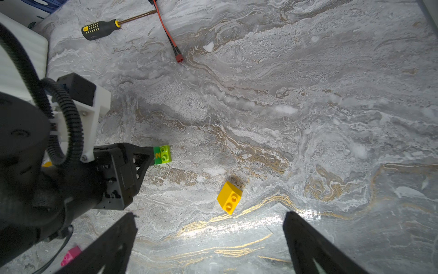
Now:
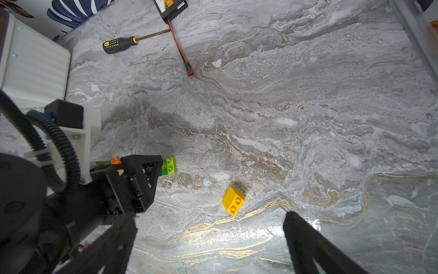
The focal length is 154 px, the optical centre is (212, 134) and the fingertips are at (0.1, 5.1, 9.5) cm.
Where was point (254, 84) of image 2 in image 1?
[249, 69]
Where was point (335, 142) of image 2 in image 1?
[339, 130]
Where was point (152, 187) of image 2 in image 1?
[140, 178]
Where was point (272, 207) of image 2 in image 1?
[271, 203]
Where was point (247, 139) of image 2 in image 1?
[243, 130]
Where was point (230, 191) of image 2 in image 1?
[225, 186]
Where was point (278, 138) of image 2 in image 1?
[277, 128]
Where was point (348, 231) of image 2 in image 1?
[353, 226]
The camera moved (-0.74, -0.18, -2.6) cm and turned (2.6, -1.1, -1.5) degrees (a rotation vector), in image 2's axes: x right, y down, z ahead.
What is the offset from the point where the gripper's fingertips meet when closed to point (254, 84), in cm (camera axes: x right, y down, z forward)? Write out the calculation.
In image 1: (249, 69)
Lens distortion: small
Corrected for the turn = (249, 69) rotated by (-2.6, 1.1, 1.5) degrees = (253, 78)
Parallax in y = 78 - 84 = -6 px, too small to triangulate
Depth ≈ 30.4 cm
Right of the camera ≈ 8.3 cm
Down from the camera ≈ -9.2 cm
Offset = (right, down, depth) - fingertips = (8.3, -9.2, 30.4) - (0.1, 5.1, 9.5) = (8.2, -14.3, 20.9) cm
Would the fingertips close on that exact spot? no
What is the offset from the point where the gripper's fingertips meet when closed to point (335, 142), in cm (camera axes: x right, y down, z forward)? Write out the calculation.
In image 1: (339, 130)
Lens distortion: small
Corrected for the turn = (339, 130) rotated by (-2.6, 1.1, 1.5) degrees = (344, 140)
Parallax in x = 344 - 335 = 9 px, too small to triangulate
Depth ≈ 25.3 cm
Right of the camera ≈ 20.4 cm
Down from the camera ≈ 1.3 cm
Offset = (right, down, depth) - fingertips = (20.4, 1.3, 25.3) - (0.1, 5.1, 9.5) = (20.3, -3.8, 15.8) cm
Would the fingertips close on that exact spot? no
